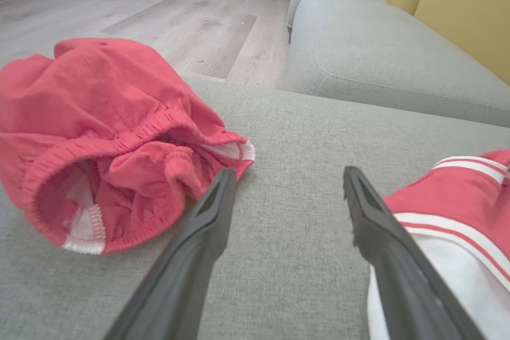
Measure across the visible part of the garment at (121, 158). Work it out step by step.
Actual size ≈ 12.8 cm
Edges: (50, 59), (169, 226)
Size in pixels = √((169 - 50)² + (226 - 59)²) = 205 px
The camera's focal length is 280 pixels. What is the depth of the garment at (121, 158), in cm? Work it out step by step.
Distance = focal length · actual size / size in pixels = 280 · 12.8 / 205 = 17.5 cm
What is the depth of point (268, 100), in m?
0.361
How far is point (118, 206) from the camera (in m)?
0.177
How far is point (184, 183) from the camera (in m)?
0.159
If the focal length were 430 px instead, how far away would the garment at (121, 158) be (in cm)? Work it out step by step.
Distance = focal length · actual size / size in pixels = 430 · 12.8 / 205 = 26.8 cm
